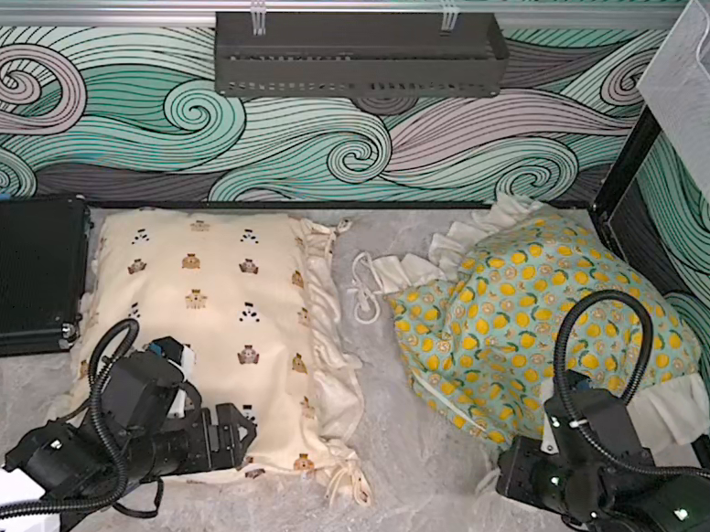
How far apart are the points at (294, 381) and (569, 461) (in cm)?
38.9
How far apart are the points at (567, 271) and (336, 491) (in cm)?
48.0
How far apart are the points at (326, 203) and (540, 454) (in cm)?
68.0
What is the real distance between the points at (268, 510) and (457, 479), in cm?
26.0
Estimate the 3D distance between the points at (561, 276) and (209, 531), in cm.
62.4
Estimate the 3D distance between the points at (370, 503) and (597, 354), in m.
0.371
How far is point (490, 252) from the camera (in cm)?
103.6
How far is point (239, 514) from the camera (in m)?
0.873
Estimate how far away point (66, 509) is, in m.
0.536
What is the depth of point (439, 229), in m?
1.200
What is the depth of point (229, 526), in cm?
86.5
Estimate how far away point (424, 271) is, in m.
1.088
